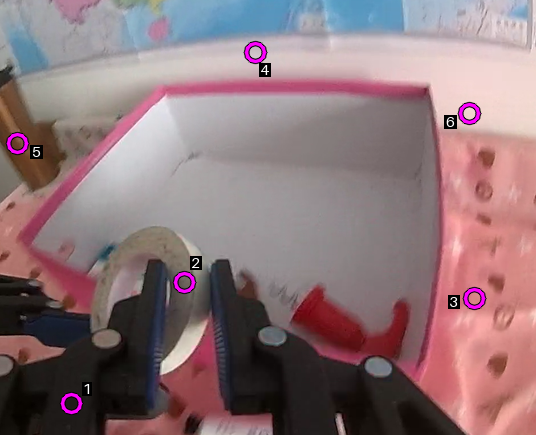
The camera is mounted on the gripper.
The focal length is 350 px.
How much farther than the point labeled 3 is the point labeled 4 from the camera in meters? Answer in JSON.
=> {"result_m": 0.094}
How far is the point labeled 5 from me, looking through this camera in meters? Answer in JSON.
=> {"result_m": 0.417}
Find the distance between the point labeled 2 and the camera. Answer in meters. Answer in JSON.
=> {"result_m": 0.116}
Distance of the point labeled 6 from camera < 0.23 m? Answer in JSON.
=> {"result": false}
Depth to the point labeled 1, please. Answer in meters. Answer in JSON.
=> {"result_m": 0.055}
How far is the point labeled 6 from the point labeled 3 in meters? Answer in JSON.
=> {"result_m": 0.176}
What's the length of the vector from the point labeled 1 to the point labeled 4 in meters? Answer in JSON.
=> {"result_m": 0.357}
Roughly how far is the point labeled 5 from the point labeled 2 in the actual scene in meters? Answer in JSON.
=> {"result_m": 0.473}
